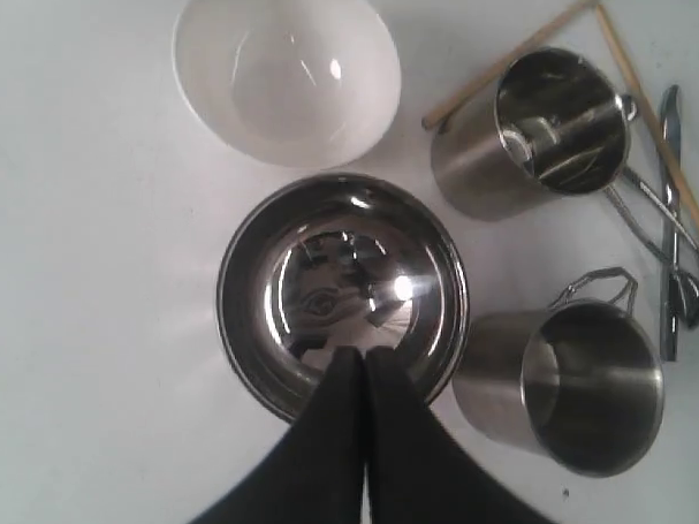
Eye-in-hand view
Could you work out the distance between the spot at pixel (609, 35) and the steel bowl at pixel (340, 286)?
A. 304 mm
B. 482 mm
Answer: A.
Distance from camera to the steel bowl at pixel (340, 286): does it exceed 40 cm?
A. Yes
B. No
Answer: B.
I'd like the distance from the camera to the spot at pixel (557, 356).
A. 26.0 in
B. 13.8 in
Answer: B.
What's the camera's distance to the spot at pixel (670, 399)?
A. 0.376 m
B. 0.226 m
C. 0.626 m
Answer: A.
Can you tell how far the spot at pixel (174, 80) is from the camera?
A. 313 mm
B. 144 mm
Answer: A.
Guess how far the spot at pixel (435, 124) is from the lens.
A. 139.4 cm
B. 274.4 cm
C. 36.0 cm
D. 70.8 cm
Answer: C.
